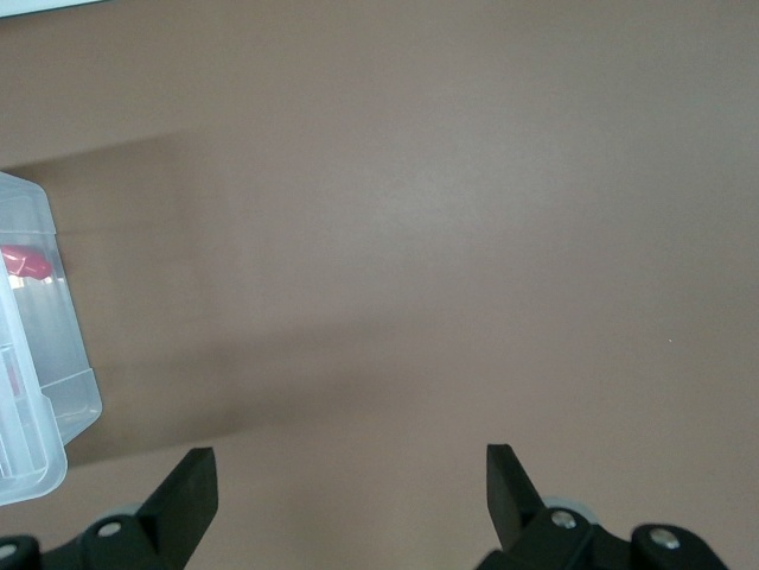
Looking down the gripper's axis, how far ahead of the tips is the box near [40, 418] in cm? 28.3 cm
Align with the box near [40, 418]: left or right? Left
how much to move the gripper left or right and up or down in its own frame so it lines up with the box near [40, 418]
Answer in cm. 32.8 cm left; 10.5 cm down
